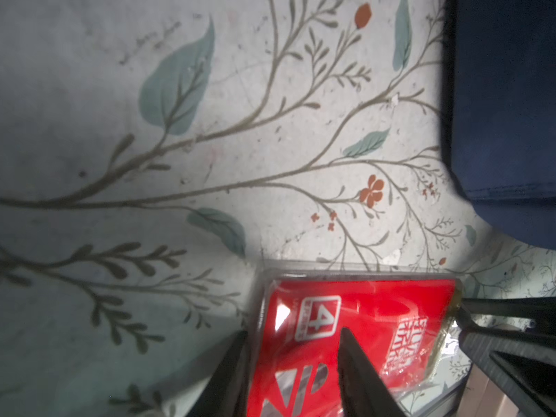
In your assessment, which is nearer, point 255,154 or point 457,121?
point 255,154

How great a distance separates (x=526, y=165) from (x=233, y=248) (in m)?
0.13

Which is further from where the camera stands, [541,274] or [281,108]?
[541,274]

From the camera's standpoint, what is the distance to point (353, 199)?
4.19 inches

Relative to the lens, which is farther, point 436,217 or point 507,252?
point 507,252

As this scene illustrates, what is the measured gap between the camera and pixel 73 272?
6.7 cm

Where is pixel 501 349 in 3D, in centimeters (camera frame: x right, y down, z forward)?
(13.4, 7.8, 13.1)

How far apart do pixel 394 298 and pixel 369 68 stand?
0.347ft

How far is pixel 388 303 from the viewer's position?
0.394 ft

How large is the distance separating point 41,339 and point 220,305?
0.157ft

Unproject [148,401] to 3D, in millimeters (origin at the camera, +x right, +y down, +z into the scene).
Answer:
(-45, 63, 85)

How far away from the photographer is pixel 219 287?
87 millimetres

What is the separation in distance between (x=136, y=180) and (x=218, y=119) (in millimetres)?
29

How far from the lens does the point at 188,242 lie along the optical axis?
0.08 m

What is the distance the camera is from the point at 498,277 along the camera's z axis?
0.21 meters

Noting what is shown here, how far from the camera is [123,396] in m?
0.08

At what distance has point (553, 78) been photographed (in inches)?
3.09
